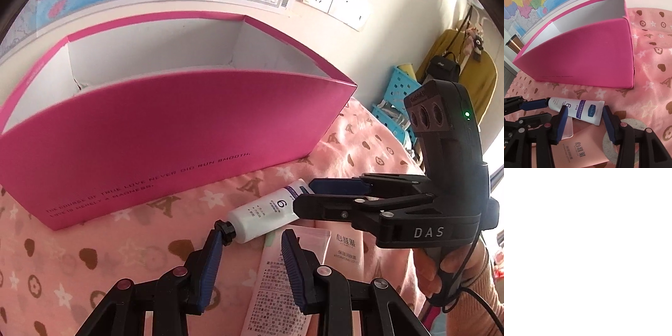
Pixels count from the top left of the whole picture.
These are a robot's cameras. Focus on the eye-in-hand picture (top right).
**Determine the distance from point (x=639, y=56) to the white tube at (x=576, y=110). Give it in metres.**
Roughly 0.150 metres

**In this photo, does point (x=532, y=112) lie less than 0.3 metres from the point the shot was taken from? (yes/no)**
Yes

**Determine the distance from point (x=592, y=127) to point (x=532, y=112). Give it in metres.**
Roughly 0.169 metres

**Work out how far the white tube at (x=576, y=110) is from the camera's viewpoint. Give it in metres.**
Roughly 0.125 metres

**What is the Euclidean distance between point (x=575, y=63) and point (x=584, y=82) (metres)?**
Roughly 0.051 metres

